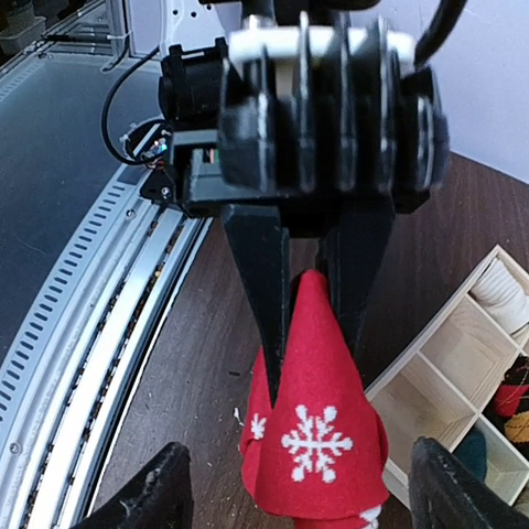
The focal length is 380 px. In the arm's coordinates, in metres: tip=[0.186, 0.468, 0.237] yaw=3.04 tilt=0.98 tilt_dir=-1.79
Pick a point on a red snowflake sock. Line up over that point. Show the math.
Red snowflake sock: pixel (313, 430)
Spot straight below the gripper: (294, 464)
Offset right in the picture ≈ 0.006 m
Offset up in the picture ≈ 0.011 m
Picture right, in the arm's axes = (cos(yaw), sin(yaw)) = (cos(3.04), sin(3.04)) = (-0.995, 0.101)
Picture up, in the arm's axes = (-sin(yaw), cos(yaw)) = (-0.101, -0.995)
Move = offset right · picture right + offset up · picture up = 0.006 · (-0.995, 0.101) + 0.011 · (-0.101, -0.995) = (-0.007, -0.010) m
New position = tip + move = (0.186, 0.468) + (-0.007, -0.010) = (0.179, 0.458) m
Distance to move = √((-0.007)² + (-0.010)²) = 0.012 m
Already lined up (within 0.02 m)? 0.012 < 0.02, so yes
